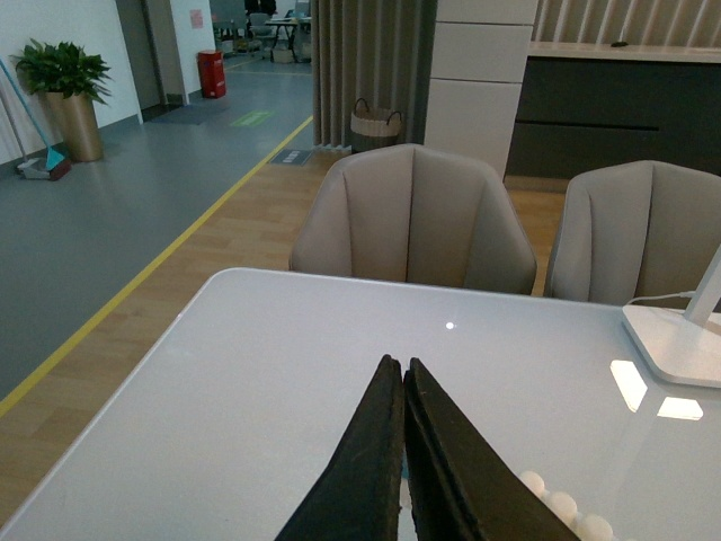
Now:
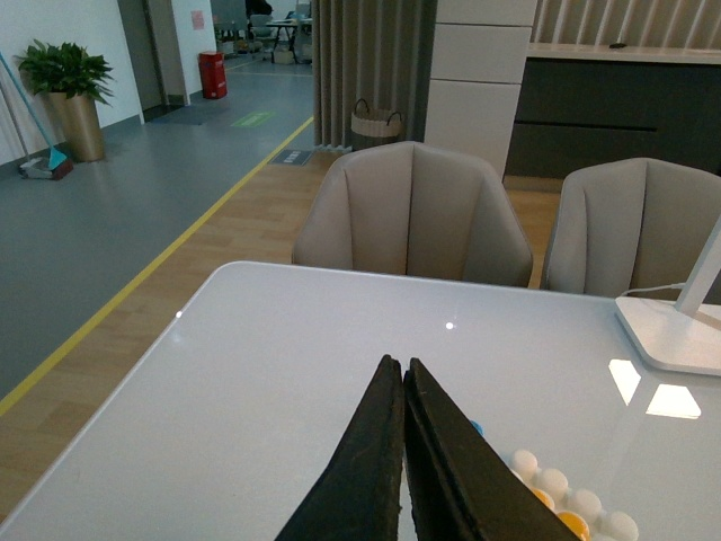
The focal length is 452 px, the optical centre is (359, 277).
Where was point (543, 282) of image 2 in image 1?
[547, 289]
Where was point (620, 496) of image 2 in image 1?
[630, 519]
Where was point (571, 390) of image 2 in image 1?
[577, 403]
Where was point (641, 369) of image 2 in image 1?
[649, 381]
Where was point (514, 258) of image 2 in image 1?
[517, 264]
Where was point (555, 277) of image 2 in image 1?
[560, 284]
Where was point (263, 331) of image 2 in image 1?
[259, 341]
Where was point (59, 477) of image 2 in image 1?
[44, 499]
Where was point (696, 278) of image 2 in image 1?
[707, 287]
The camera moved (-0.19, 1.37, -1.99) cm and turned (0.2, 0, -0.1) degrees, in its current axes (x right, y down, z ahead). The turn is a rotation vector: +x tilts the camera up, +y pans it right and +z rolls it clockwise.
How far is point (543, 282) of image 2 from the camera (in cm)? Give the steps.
Same point in image 1: (547, 289)
Lens distortion: small
Without the rotation = (547, 289) rotated by (-0.2, 0, 0.1) degrees = (547, 291)
Shift in y = 291 - 282 = 9 px, too small to triangulate
Depth by eye: about 85.0 cm
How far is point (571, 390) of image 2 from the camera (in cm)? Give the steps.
Same point in image 1: (577, 403)
Lens distortion: small
Without the rotation = (577, 403) rotated by (-0.2, 0, 0.1) degrees = (577, 405)
Shift in y = 405 - 390 = 15 px
Pixels from centre = 405 - 277 = 128 px
Depth = (focal length * move down - pixels from centre * move ahead) / shift = (452 * 1.37 - 128 * (-1.99)) / 15 = (619.24 - (-254.72)) / 15 = 873.96 / 15 = 58.3 cm
